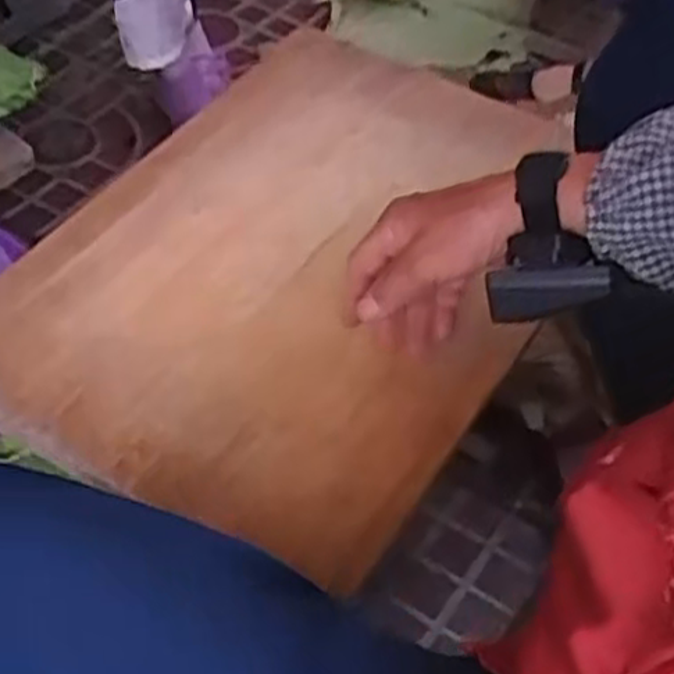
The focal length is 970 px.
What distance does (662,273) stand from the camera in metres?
0.511

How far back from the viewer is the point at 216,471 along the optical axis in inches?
23.05

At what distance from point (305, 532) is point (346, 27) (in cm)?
113.0

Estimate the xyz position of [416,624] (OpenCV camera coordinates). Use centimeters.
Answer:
(6.8, 24.5, 80.7)

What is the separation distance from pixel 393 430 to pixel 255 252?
18.0 centimetres

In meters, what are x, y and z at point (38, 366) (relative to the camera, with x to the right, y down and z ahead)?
(-0.191, 0.019, 0.615)

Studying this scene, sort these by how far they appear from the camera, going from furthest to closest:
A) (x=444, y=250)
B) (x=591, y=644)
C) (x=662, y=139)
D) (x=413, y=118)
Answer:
(x=413, y=118)
(x=444, y=250)
(x=662, y=139)
(x=591, y=644)

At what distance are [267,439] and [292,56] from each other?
0.414 metres

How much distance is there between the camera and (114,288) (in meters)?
0.660

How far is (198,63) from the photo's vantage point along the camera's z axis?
121.4 centimetres

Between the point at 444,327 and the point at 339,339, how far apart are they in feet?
0.232

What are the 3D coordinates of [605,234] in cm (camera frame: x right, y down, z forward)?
(14.0, -5.3, 51.6)

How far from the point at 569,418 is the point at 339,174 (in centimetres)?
31.3

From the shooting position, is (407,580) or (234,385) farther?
(407,580)

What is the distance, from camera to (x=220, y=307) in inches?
26.15

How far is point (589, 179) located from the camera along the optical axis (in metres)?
0.518

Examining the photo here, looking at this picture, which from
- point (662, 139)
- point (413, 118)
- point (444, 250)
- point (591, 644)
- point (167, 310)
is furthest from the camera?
point (413, 118)

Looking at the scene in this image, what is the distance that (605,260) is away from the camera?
52.7cm

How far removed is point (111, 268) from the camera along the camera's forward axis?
670mm

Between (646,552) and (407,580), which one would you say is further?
(407,580)

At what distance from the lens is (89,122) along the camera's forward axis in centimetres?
132.5

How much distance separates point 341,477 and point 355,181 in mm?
280

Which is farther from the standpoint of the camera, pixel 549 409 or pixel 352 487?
pixel 549 409
